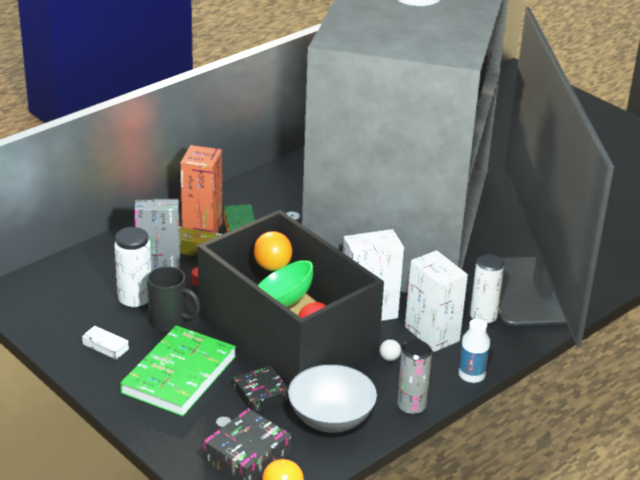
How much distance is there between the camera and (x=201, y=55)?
535.2cm

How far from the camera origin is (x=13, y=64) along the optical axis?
5.234m

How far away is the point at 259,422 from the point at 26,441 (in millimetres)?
870

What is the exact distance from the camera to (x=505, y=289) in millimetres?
2738

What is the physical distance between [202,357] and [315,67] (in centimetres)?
57.4

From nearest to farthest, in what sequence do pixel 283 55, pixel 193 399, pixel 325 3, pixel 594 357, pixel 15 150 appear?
pixel 193 399 < pixel 15 150 < pixel 283 55 < pixel 594 357 < pixel 325 3

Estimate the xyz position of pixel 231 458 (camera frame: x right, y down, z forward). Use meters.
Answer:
(-0.147, 0.363, 2.257)

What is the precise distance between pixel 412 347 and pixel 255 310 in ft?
0.984

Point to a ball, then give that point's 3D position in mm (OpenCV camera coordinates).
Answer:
[390,350], at (131, 206, 2529)

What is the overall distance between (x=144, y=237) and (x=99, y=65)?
2317 mm

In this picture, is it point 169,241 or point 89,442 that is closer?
point 169,241

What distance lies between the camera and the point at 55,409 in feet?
9.894

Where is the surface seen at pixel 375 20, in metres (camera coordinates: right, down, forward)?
(0.106, -0.418, 2.587)

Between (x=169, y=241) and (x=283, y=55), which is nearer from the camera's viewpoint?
(x=169, y=241)

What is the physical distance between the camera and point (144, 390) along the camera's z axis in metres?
2.426

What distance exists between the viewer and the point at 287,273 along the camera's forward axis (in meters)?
2.589

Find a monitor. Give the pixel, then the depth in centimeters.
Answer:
(553, 193), 256.1 centimeters

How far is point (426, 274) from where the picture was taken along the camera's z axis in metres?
2.523

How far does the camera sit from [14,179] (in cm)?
264.5
